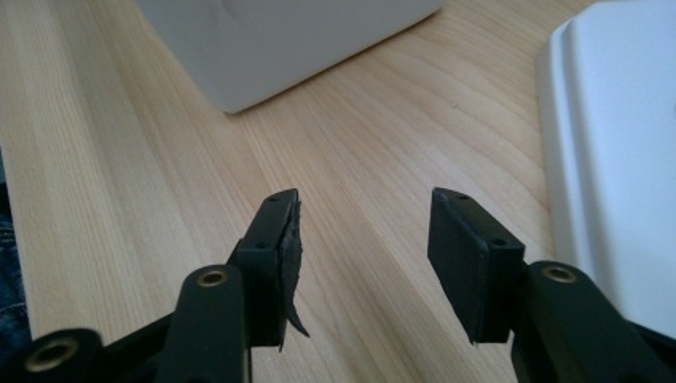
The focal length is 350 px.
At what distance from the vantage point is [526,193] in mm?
155

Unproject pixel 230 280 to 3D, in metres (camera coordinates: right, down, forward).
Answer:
(-0.021, 0.017, 0.067)

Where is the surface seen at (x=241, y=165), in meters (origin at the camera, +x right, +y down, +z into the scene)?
(-0.050, -0.014, 0.182)

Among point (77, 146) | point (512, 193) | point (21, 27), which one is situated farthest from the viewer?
point (21, 27)

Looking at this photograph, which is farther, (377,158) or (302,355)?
(377,158)

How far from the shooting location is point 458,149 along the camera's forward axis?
17.0cm

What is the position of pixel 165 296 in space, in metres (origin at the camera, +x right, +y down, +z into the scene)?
(-0.078, 0.048, 0.157)

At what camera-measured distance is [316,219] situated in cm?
16.3

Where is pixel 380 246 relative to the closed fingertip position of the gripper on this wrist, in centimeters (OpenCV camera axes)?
(1.0, 1.8, 4.1)

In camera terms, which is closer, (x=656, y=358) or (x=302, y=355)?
(x=656, y=358)

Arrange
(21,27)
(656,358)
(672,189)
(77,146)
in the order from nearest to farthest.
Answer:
1. (656,358)
2. (672,189)
3. (77,146)
4. (21,27)

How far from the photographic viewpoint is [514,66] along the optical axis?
0.188 m

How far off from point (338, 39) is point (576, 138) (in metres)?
0.122

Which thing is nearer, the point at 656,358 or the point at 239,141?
the point at 656,358

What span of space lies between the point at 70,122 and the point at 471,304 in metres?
0.249

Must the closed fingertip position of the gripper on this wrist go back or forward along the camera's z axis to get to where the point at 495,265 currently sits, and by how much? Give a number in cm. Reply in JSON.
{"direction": "back", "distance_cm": 4.3}

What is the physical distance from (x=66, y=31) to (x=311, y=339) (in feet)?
0.946

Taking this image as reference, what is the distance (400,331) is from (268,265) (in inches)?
3.42

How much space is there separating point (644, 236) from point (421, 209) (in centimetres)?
7.9

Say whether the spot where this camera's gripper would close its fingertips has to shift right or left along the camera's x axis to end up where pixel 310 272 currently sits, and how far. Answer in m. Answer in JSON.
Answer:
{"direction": "left", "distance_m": 0.021}

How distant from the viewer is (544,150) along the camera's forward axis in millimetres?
163

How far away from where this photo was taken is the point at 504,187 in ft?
0.518

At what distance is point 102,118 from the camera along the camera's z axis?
211 millimetres

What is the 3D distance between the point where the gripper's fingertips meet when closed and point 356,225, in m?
0.048

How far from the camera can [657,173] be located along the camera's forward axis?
0.126m

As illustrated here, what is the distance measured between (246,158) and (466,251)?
0.445 ft

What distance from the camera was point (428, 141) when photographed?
0.174 metres
